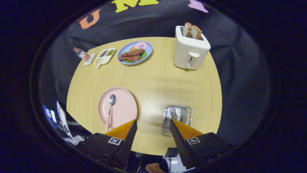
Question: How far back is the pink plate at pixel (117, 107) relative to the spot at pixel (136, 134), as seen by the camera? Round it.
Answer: 5cm

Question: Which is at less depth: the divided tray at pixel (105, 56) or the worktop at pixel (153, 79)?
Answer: the worktop

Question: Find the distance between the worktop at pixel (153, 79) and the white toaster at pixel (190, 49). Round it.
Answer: 21cm

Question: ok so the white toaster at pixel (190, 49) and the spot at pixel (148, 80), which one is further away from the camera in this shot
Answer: the spot at pixel (148, 80)

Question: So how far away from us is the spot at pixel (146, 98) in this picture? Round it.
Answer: 31cm

